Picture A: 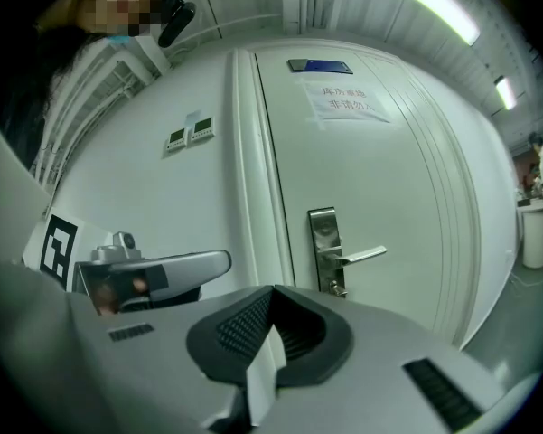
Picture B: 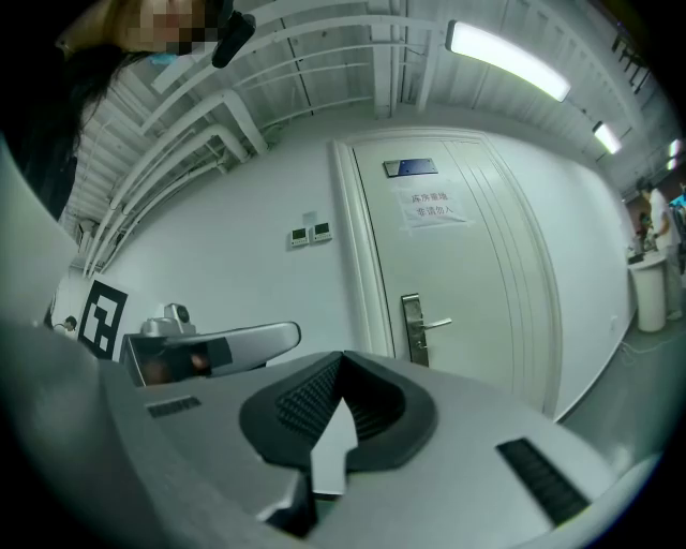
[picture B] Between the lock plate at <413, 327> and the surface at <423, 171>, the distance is 755 mm.
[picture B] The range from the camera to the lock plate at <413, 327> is 570 mm.
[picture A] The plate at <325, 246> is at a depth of 315 mm.
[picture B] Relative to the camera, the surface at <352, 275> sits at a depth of 652 mm.
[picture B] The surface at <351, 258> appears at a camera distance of 662 mm.
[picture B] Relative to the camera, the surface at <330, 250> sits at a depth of 687 mm.
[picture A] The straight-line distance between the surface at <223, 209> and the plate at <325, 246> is 281 mm.
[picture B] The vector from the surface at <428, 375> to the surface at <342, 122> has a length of 1335 mm.
